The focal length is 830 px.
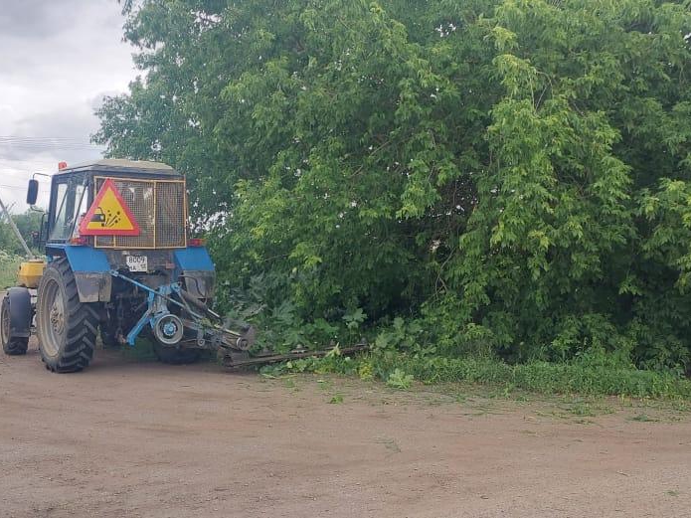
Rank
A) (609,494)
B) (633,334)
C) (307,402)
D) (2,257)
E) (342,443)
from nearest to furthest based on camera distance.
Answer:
(609,494) < (342,443) < (307,402) < (633,334) < (2,257)

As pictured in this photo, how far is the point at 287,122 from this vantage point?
1032 centimetres

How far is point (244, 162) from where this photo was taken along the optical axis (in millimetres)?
11923

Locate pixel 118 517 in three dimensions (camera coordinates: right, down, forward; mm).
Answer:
(-1337, 1524, 4841)

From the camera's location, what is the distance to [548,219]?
883 centimetres

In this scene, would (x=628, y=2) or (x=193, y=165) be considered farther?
(x=193, y=165)

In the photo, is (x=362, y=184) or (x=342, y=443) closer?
(x=342, y=443)

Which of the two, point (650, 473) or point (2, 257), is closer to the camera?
point (650, 473)

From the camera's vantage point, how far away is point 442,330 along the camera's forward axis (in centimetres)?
1014

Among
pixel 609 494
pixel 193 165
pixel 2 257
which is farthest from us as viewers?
pixel 2 257

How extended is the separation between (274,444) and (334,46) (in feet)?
16.8

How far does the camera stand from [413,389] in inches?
363

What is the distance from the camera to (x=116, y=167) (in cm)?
1087

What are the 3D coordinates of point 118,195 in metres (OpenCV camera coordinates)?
(-2.96, -0.83, 10.72)

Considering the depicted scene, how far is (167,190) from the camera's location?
11184 millimetres

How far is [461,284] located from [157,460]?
4.92 m

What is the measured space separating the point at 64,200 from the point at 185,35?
10.1ft

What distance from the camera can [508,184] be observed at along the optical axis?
8426mm

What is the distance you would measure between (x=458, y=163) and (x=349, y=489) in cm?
516

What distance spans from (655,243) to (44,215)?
27.8 ft

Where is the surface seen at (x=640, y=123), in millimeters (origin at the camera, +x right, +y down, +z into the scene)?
(3327, -1526, 9481)

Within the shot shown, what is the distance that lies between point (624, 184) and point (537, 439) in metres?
3.57

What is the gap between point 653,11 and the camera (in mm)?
9122
